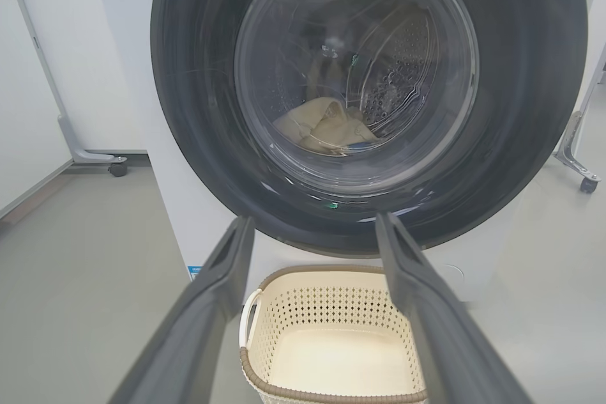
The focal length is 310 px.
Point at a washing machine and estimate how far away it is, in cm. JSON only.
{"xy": [396, 48], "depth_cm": 44.6}
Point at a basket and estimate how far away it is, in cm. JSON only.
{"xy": [327, 351], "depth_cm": 57.5}
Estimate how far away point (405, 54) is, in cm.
44.6
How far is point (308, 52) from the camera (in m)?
0.46
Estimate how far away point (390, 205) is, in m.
0.48
